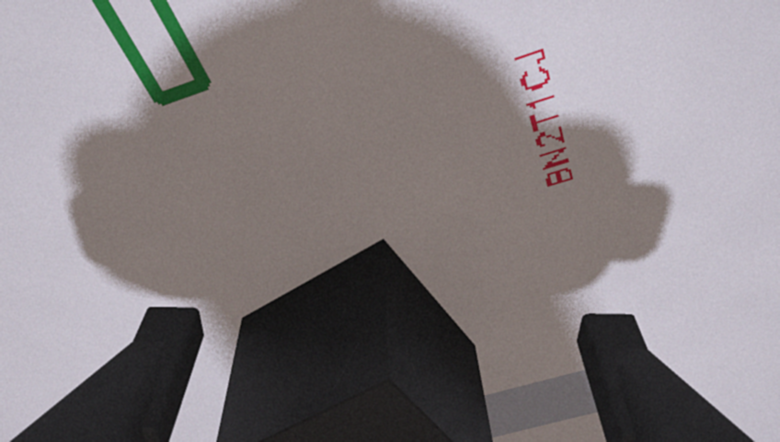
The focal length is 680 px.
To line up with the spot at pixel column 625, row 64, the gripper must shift right.
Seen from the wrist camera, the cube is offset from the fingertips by 6 millimeters to the left.
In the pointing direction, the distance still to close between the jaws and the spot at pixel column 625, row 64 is 28 millimeters.
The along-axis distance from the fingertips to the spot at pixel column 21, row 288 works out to 23 millimeters.
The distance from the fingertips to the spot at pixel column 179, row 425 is 86 millimeters.
